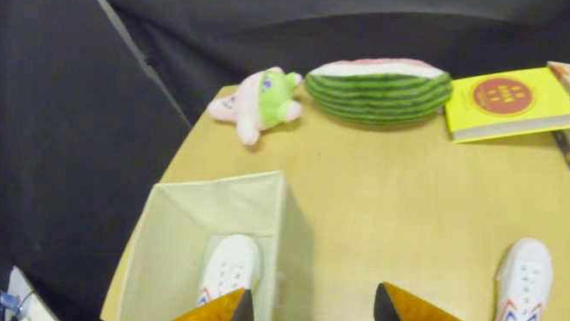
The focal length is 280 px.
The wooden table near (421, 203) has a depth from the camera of 392mm.
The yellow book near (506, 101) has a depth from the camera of 379mm.
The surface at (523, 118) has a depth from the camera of 336mm.
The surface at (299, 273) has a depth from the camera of 306mm.
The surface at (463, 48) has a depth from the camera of 568mm.
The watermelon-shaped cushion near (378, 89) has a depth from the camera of 450mm.
